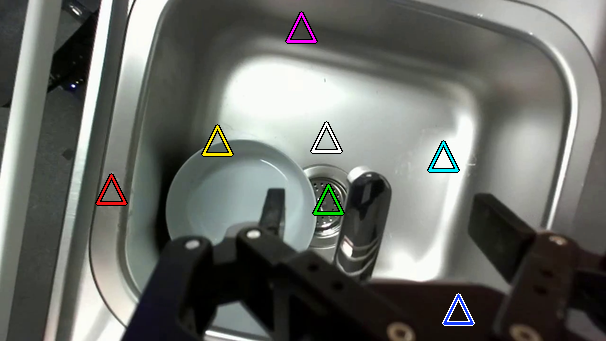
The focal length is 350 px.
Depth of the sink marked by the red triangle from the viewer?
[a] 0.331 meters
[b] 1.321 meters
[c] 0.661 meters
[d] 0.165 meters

a

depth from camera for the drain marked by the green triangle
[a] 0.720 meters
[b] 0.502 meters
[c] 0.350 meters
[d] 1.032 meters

b

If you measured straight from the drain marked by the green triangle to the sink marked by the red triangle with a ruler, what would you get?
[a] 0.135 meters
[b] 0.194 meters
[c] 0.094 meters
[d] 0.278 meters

d

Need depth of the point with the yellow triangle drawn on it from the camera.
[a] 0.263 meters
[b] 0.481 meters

b

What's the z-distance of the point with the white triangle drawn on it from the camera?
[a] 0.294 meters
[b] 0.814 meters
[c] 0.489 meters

c

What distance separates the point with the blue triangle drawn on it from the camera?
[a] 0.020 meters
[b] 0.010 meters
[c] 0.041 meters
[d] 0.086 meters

d

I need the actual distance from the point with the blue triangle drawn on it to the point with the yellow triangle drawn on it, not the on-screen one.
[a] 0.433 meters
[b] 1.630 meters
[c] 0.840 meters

a

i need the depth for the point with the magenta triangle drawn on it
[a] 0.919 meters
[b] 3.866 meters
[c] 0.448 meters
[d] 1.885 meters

c

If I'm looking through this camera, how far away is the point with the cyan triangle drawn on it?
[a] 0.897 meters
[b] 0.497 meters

b

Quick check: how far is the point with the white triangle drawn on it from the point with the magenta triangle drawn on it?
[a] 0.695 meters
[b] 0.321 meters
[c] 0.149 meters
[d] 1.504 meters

c

